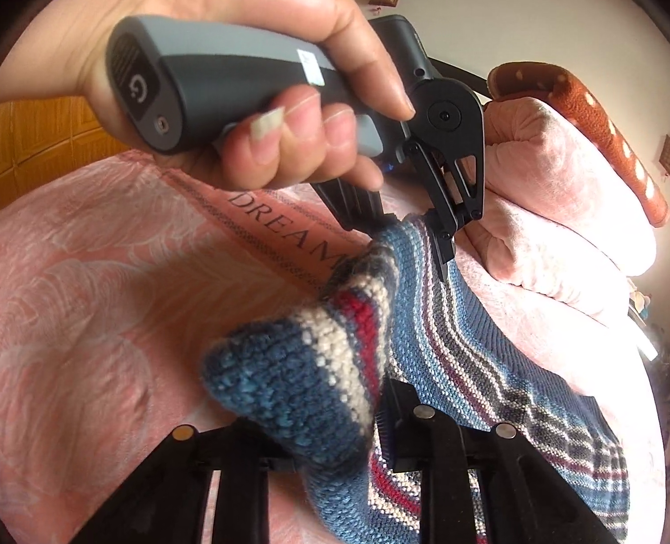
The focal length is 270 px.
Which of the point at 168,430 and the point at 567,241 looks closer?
the point at 168,430

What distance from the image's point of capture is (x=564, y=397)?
20.6 cm

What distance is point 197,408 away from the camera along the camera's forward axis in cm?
15.6

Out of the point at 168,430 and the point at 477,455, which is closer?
the point at 477,455

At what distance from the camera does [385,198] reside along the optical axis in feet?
1.79

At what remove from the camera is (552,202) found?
354mm

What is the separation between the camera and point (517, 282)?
1.361ft

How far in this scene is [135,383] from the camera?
0.15 metres

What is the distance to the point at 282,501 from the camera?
124mm

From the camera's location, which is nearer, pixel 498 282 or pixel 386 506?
pixel 386 506

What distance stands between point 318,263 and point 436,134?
217 mm

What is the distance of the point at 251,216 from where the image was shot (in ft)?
1.18

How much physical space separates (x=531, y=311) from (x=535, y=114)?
348mm

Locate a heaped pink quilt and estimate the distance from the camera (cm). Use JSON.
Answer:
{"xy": [565, 200], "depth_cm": 33.2}

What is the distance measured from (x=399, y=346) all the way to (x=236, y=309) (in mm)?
146

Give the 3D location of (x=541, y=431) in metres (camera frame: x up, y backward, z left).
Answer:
(-0.146, -0.166, -0.193)

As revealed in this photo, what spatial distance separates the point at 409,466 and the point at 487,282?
1.371 feet

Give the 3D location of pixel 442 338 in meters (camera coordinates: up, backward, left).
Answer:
(-0.053, -0.204, -0.087)
